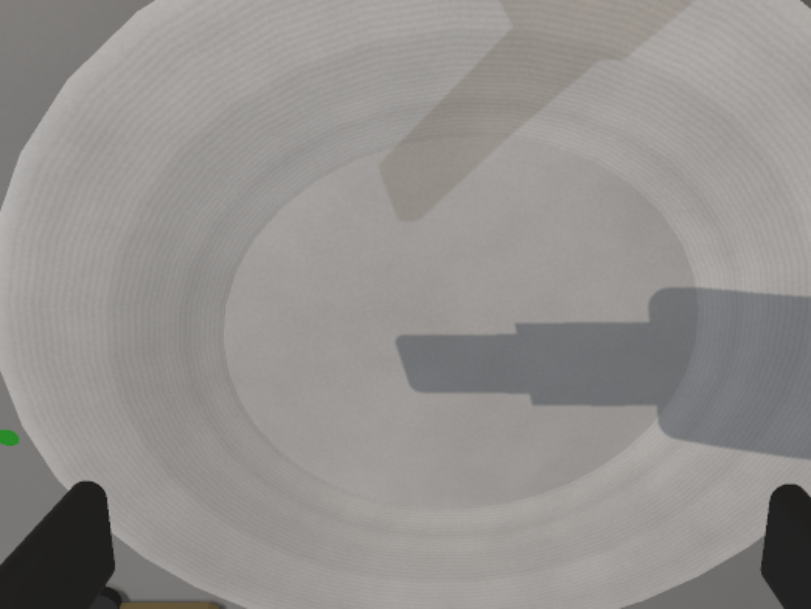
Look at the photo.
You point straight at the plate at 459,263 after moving 0.5 cm right and 2.7 cm up.
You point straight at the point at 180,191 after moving 5.1 cm left and 4.6 cm up.
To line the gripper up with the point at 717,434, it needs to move 7.4 cm right.
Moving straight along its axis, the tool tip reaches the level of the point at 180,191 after 3.9 cm.
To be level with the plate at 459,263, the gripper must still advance 5.5 cm.
